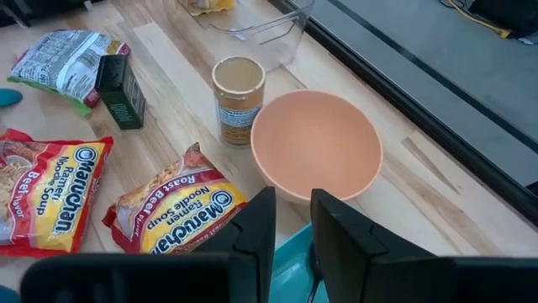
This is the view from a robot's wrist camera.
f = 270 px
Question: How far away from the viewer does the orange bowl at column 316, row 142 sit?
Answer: About 0.370 metres.

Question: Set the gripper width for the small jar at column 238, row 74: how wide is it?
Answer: About 0.051 metres.

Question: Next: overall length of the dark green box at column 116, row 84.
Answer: About 0.096 metres.

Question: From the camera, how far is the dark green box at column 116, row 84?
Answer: About 0.313 metres.

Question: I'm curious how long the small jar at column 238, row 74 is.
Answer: About 0.113 metres.

